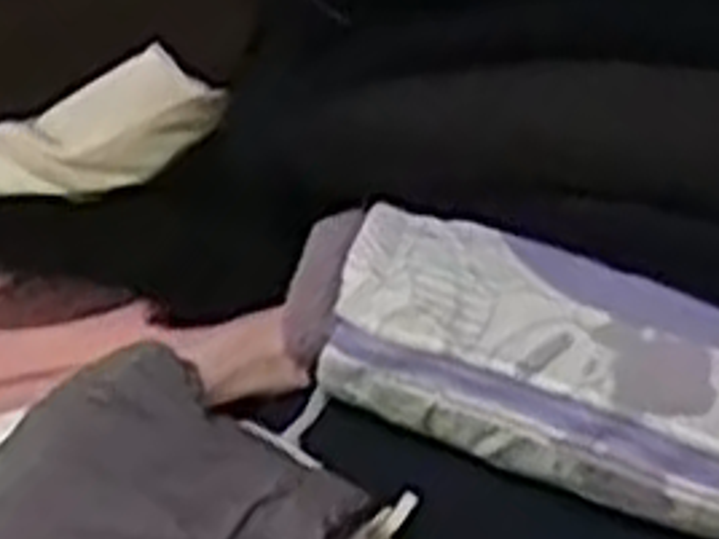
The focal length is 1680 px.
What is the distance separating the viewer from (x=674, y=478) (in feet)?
2.873

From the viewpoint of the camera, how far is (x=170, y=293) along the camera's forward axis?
112.1 cm

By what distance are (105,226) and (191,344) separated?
0.532 feet

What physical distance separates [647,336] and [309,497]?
7.68 inches

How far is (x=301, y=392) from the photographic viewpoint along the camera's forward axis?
3.186 feet

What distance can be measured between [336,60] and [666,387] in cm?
24.8

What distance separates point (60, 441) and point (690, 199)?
35.5 cm

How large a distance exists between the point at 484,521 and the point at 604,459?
10.8 cm

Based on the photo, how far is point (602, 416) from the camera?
0.868 meters

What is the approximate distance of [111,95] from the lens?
102.5 centimetres

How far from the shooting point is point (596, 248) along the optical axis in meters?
0.921

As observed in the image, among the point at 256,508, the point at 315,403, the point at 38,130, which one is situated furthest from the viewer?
the point at 38,130

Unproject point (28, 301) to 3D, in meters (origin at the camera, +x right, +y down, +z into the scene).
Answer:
(-0.204, 0.020, 1.034)

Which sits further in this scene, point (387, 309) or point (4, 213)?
point (4, 213)

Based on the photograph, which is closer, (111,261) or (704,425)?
(704,425)

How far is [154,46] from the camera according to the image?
3.278ft

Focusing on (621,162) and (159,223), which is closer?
(621,162)

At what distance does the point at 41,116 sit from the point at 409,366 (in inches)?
12.53

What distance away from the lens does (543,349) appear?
0.879 m

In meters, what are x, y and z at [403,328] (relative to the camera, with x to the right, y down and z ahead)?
(0.024, 0.031, 0.890)

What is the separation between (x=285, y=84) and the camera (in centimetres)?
95.4

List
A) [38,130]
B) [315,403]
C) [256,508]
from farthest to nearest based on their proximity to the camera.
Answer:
[38,130]
[315,403]
[256,508]

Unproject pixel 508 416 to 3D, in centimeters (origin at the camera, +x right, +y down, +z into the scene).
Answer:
(7.9, 7.8, 88.9)
